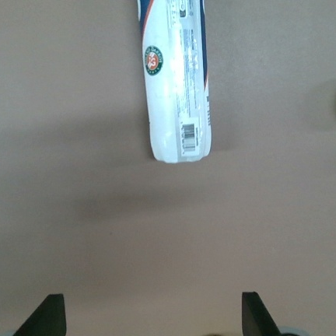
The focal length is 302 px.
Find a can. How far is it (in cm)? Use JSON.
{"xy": [178, 93], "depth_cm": 33.2}
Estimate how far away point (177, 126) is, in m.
0.34
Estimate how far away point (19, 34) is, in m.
0.37
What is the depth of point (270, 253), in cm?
47.0
